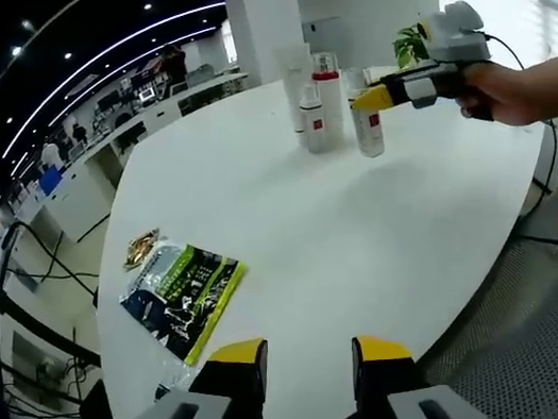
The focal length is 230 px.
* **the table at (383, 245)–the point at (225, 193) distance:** 23 centimetres
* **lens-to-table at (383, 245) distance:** 20 centimetres
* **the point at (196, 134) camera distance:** 63 centimetres
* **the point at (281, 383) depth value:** 13 centimetres
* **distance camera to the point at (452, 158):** 29 centimetres
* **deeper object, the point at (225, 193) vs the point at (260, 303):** the point at (225, 193)
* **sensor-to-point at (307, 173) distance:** 32 centimetres
